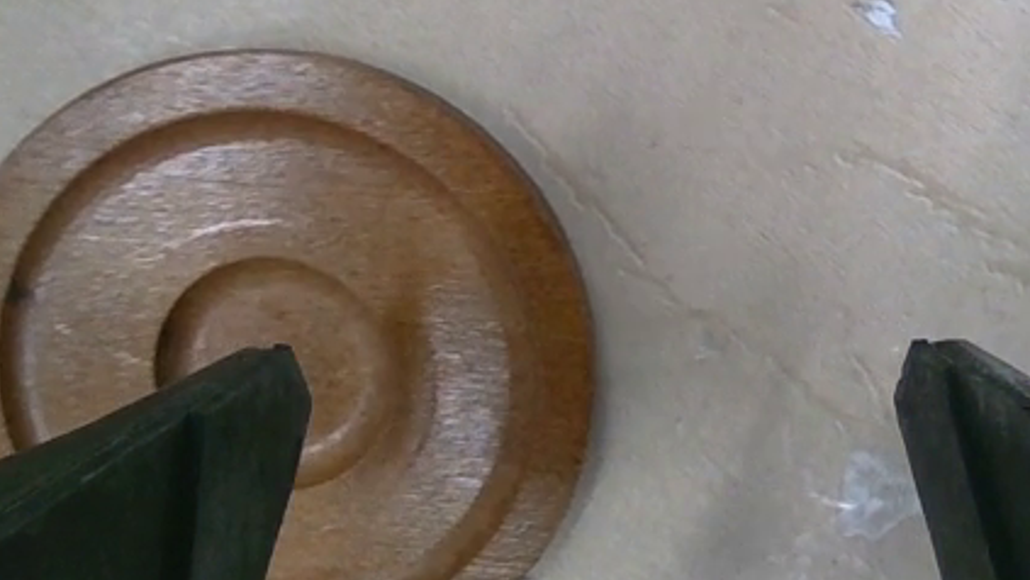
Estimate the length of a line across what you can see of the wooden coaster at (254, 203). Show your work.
Physical size ≈ 10.8 cm
Edge pixels: (23, 144), (545, 544)
Size in the image = √((545 - 23)² + (544 - 144)²) = 658 px
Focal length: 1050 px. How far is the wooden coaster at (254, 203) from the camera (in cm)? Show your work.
Depth = focal length · physical size / size in the image = 1050 · 10.8 / 658 = 17.2 cm
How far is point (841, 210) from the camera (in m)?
0.181
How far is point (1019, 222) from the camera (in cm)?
18.2
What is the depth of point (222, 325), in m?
0.178
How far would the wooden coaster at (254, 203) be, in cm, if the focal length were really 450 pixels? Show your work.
Depth = focal length · physical size / size in the image = 450 · 10.8 / 658 = 7.4 cm
